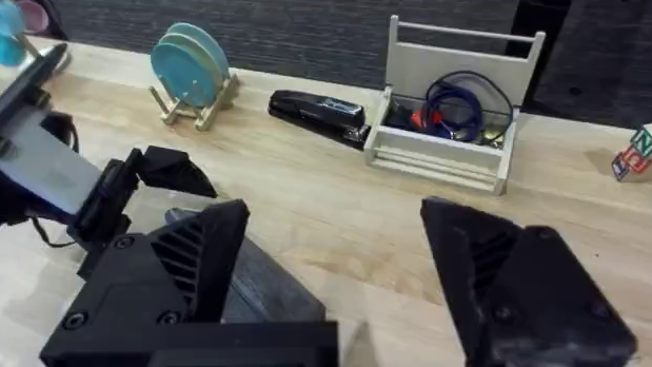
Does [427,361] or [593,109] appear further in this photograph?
[593,109]

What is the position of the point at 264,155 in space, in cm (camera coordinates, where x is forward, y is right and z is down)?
(59.6, -9.4, -4.3)

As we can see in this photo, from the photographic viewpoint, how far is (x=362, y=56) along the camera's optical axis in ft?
6.595

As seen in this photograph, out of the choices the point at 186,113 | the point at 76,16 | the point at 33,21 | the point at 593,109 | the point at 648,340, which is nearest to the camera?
the point at 648,340

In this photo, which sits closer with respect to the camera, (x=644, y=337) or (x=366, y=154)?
(x=644, y=337)

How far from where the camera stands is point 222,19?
238.2 cm

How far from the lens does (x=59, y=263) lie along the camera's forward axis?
544mm

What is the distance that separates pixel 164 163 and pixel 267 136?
0.177 meters

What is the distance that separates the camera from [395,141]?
535 mm

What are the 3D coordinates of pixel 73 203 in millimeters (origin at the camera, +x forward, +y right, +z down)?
(424, -276, 21)

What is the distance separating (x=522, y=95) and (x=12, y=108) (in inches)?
22.19

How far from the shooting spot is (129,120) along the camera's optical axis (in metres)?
0.683

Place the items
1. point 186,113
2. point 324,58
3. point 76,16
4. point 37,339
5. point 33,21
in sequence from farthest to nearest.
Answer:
1. point 76,16
2. point 324,58
3. point 33,21
4. point 186,113
5. point 37,339

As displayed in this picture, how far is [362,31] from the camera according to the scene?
212.1cm

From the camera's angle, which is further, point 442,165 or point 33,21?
point 33,21

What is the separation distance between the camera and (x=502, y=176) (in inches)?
18.39

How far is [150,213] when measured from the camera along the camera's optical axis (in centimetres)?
56.8

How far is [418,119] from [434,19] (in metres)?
1.798

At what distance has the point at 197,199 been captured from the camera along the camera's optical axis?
568mm

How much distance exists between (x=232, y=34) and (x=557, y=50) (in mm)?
1744

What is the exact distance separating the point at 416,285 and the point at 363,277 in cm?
6.3

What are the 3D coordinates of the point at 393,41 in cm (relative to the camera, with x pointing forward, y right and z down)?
(51.3, 9.0, -19.0)

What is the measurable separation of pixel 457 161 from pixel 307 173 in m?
0.211
